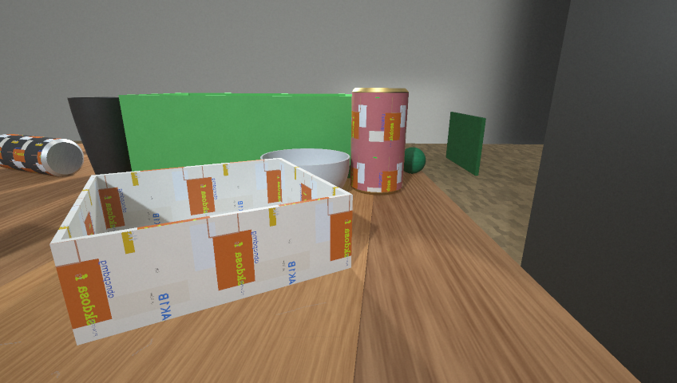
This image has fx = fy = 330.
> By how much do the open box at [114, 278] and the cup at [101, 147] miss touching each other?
0.23 meters
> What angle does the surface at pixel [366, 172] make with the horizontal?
90°
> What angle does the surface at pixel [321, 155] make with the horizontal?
88°
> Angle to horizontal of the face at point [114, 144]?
82°
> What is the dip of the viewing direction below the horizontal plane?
17°
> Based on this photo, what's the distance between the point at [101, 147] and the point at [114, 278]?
0.37 meters
